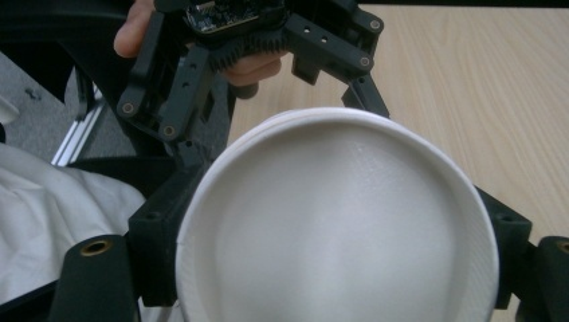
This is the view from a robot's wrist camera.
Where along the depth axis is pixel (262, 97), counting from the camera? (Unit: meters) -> 0.305 meters
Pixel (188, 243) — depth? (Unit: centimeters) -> 6.7 centimeters
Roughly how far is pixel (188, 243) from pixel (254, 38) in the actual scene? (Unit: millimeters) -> 115 millimeters
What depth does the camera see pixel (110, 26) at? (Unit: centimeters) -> 27.5 centimeters
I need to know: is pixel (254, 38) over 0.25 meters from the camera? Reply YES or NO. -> NO
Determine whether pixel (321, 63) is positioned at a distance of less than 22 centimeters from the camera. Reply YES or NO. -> YES
